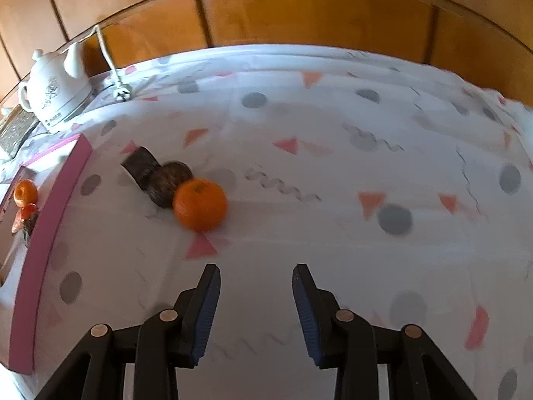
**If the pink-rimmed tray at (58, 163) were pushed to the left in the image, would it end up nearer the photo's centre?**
No

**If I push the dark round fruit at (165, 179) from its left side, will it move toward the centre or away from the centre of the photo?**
Toward the centre

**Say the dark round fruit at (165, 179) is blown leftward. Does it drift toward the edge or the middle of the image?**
The edge

